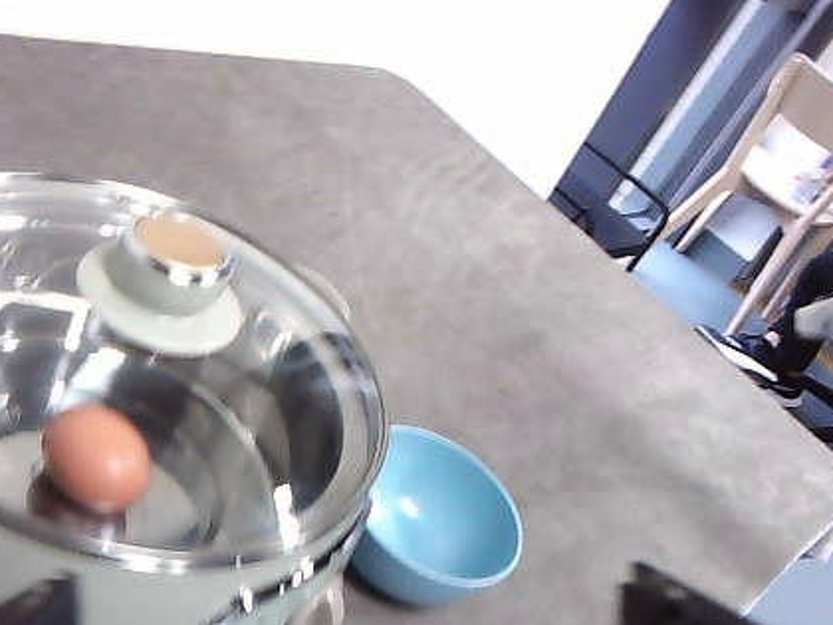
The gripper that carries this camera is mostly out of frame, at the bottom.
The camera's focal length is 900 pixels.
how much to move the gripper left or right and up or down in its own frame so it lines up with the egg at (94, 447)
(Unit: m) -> Left 0.118 metres and down 0.086 metres
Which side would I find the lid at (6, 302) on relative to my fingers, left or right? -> Left
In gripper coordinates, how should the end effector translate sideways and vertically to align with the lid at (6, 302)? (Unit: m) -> Left 0.168 metres and down 0.031 metres
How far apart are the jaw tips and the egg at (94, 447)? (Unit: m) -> 0.301 metres
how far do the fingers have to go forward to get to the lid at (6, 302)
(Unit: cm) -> 31.3 centimetres
